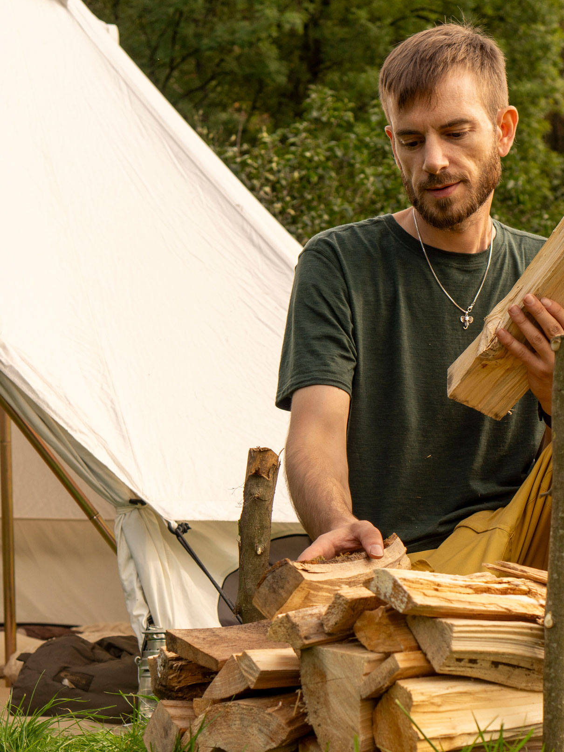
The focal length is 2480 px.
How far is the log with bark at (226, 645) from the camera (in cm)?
243.8
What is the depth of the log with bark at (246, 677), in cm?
233.7
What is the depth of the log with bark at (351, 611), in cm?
229.1
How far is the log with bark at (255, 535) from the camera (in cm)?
255.5
